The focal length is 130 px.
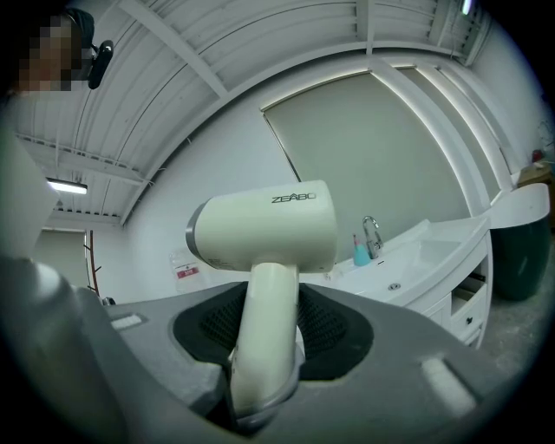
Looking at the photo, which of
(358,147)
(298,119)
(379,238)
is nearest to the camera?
(379,238)

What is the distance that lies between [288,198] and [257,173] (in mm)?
1035

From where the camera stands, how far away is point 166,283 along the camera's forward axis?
1.523 metres

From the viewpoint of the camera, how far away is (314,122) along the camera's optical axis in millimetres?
1026

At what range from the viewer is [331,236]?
0.077 metres

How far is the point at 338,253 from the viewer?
0.915 meters

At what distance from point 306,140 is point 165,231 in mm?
2066

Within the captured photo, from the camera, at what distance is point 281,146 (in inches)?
39.90

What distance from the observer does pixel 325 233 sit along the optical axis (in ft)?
0.251

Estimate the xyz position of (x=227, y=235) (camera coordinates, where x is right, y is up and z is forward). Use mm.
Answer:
(-34, -10, 88)

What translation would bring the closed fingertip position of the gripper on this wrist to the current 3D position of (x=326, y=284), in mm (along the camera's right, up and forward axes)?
(299, -317, 585)

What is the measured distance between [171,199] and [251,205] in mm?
1988

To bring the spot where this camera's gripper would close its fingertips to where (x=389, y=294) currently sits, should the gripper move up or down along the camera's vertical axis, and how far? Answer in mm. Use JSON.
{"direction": "down", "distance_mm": 227}

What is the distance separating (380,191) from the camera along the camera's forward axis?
0.831 m

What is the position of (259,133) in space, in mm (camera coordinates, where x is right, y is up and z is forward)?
(-150, 800, 1046)

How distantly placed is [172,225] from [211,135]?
1225 mm

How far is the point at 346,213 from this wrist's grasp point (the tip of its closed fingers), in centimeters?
97.3

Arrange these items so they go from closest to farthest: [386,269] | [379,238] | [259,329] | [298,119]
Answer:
[259,329]
[386,269]
[379,238]
[298,119]

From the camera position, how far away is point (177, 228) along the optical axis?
4.556 feet

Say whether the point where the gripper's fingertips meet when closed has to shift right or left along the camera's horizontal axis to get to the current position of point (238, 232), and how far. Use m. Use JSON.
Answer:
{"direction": "left", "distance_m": 0.018}

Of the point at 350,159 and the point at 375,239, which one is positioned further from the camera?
the point at 350,159

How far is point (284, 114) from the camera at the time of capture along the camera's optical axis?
3.709ft

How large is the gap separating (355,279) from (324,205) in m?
0.716

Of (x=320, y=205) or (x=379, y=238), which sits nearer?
(x=320, y=205)

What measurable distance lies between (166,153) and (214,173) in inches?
38.83

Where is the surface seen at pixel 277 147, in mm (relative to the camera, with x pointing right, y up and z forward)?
(13, 597, 977)
